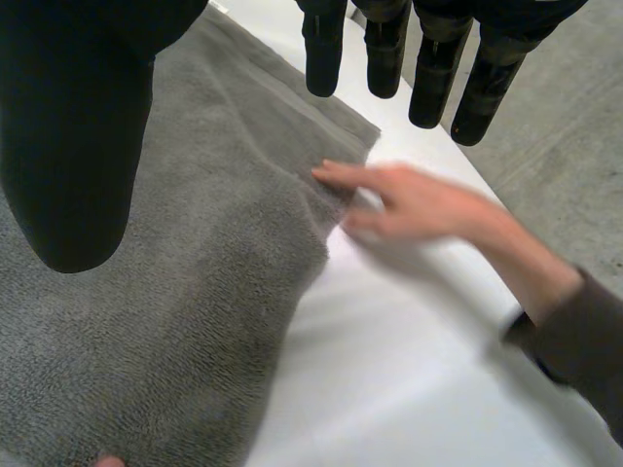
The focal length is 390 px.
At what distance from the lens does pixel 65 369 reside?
229 mm

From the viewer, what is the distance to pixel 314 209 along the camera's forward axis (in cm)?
41.2

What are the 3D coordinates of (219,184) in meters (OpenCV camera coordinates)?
(-0.085, -0.044, 0.368)

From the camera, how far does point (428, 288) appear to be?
436 millimetres

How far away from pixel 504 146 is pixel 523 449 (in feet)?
1.671

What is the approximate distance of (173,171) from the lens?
1.174 feet

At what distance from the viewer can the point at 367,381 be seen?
1.065 feet

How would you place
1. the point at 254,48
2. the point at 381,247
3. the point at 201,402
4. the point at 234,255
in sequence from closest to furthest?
the point at 201,402, the point at 234,255, the point at 381,247, the point at 254,48

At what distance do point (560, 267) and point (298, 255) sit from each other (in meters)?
0.222

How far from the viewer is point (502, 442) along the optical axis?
0.347 metres

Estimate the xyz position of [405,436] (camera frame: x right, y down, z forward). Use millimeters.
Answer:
(78, 166, 307)

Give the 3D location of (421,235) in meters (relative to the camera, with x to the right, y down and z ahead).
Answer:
(0.099, 0.005, 0.336)

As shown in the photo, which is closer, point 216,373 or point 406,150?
point 216,373

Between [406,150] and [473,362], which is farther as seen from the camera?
[406,150]

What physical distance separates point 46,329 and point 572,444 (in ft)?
1.596

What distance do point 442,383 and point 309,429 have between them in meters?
0.157

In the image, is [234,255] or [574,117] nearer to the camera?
[234,255]

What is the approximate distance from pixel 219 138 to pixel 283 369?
0.813 feet

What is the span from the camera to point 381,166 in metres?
0.381

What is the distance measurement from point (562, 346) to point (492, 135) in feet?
1.613

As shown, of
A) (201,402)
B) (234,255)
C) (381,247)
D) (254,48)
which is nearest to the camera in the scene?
(201,402)

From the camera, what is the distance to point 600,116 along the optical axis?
570 mm

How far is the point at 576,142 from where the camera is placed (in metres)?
0.596
